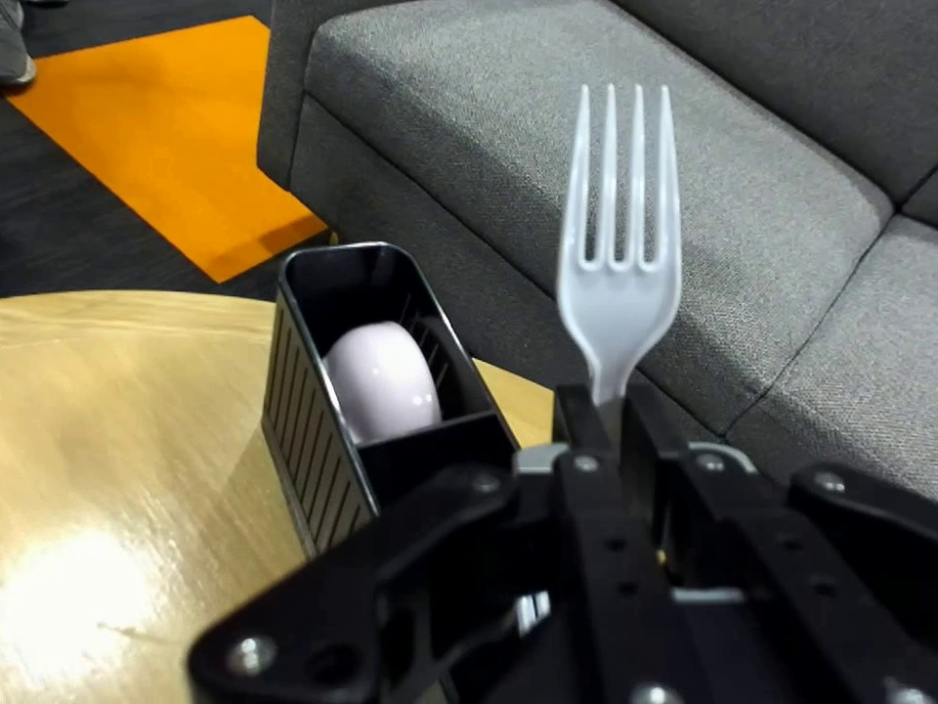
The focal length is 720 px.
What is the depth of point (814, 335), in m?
0.77
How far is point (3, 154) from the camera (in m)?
1.21
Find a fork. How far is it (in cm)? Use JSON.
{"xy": [617, 285], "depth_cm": 18.3}
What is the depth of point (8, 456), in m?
0.32
